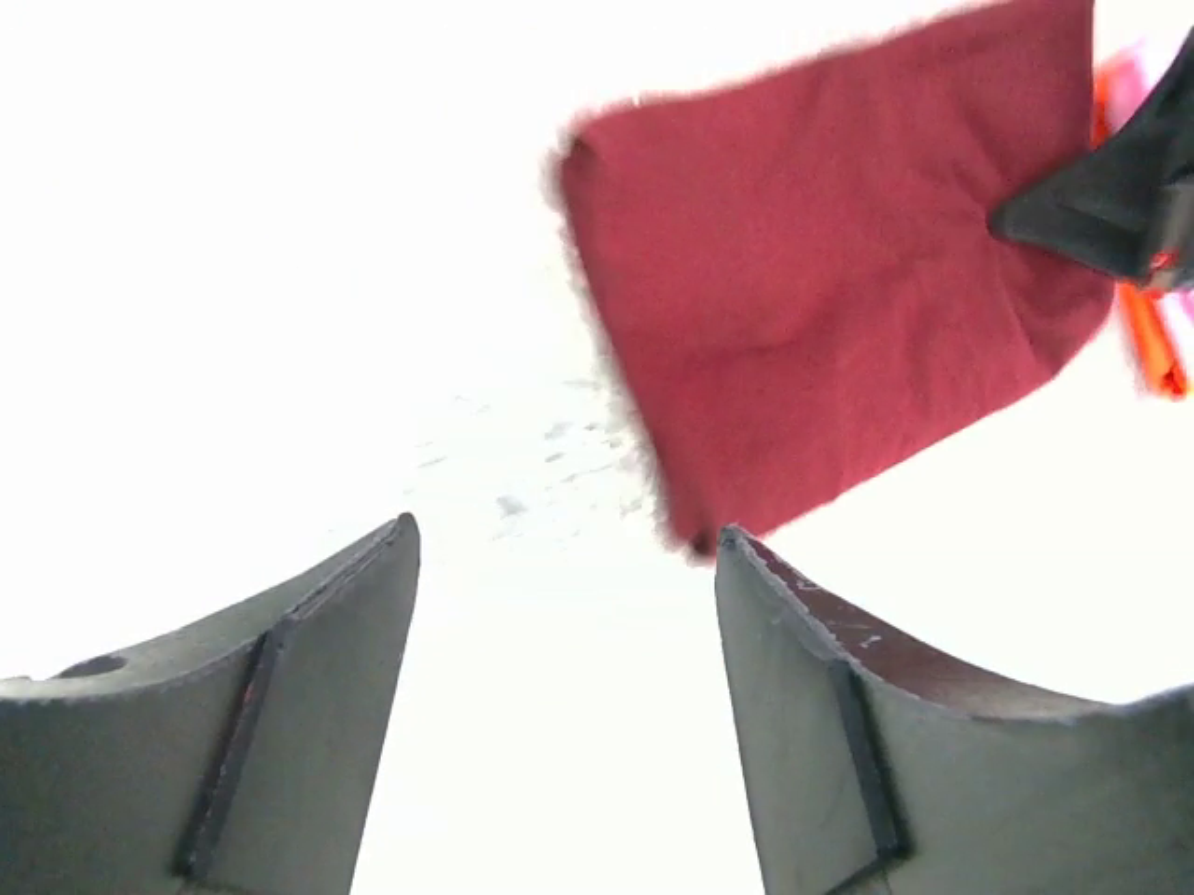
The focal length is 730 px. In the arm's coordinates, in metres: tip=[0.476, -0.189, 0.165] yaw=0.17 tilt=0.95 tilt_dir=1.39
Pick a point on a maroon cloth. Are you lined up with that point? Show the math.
Maroon cloth: at (814, 312)
Where the gripper would land, going straight down: (414, 491)
Offset right in the picture ≈ 0.186 m
Offset up in the picture ≈ 0.084 m
Picture right, in the arm's axes = (cos(yaw), sin(yaw)) = (cos(0.17), sin(0.17)) = (0.986, 0.169)
Picture up, in the arm's axes = (-sin(yaw), cos(yaw)) = (-0.169, 0.986)
Move = offset right * picture right + offset up * picture up = 0.186 * (0.986, 0.169) + 0.084 * (-0.169, 0.986) = (0.169, 0.114) m
New position = tip + move = (0.476, -0.189) + (0.169, 0.114) = (0.645, -0.075) m
Length of the move = sqrt(0.169^2 + 0.114^2) = 0.204 m
Lined up (within 0.02 m)? 0.204 >= 0.02, so no
